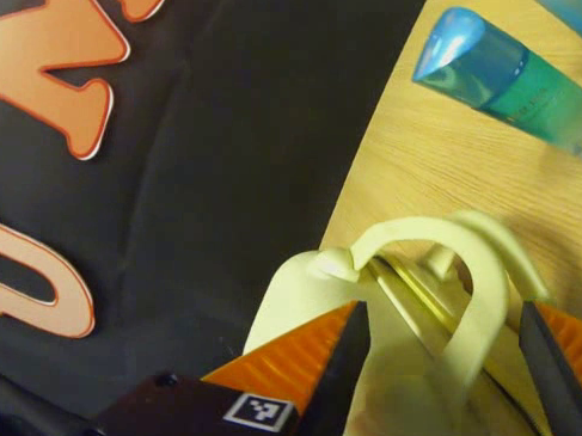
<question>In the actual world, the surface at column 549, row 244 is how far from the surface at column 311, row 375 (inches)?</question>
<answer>7.7 in</answer>
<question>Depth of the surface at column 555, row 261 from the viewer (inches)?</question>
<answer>8.0 in</answer>
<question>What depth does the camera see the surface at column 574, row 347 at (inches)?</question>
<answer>3.6 in</answer>
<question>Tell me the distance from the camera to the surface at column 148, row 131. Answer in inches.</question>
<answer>23.0 in</answer>
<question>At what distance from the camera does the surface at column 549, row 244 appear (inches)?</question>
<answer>8.3 in</answer>
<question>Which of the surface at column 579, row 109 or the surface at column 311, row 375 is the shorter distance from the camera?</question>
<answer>the surface at column 311, row 375</answer>
